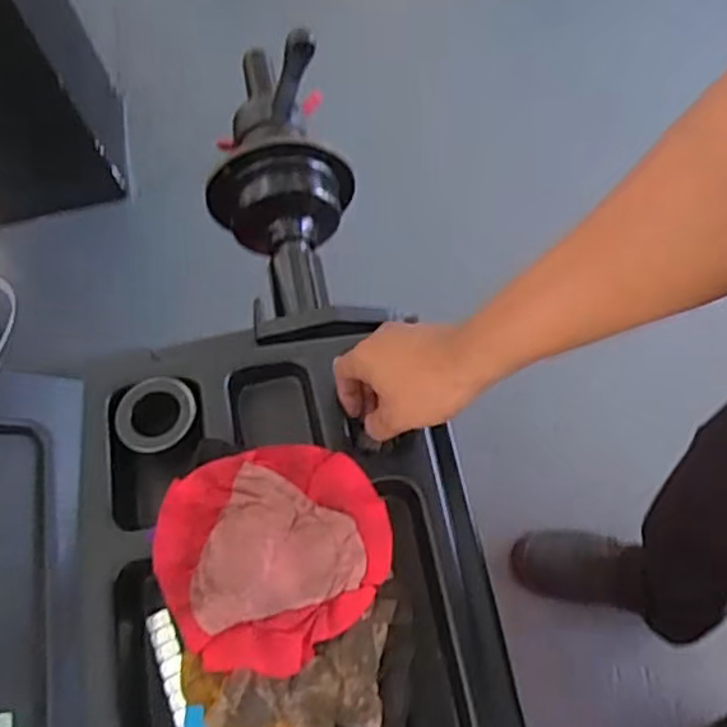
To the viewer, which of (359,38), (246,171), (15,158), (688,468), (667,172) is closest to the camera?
(667,172)

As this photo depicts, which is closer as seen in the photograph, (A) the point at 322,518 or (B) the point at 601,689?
(A) the point at 322,518

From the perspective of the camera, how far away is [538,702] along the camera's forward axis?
49.32 inches

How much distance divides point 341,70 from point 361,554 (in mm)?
2047

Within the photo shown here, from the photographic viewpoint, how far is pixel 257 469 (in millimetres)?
558

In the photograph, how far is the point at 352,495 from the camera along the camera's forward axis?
1.855 feet

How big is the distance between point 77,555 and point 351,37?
80.39 inches

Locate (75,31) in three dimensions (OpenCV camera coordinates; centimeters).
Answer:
(-52.5, -60.6, 138.6)

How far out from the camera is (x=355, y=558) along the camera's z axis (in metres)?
0.54

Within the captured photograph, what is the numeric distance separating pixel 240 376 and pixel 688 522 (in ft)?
1.41

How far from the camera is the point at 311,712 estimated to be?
50.7 cm

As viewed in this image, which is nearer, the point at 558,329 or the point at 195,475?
the point at 558,329

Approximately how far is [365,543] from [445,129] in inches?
81.11

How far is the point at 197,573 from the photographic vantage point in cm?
52.8

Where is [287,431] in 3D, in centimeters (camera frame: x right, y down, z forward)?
(-6.7, 6.0, 66.7)

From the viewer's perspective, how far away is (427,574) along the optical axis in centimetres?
58.6

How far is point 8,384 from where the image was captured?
57.5cm

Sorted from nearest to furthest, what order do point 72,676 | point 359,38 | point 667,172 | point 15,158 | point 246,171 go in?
point 667,172, point 72,676, point 246,171, point 15,158, point 359,38

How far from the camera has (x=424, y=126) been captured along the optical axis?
2411mm

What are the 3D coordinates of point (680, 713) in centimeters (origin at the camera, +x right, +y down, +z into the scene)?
(51.4, 56.8, 123.0)

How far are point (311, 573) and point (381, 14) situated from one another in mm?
2004

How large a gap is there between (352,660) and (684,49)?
2259mm
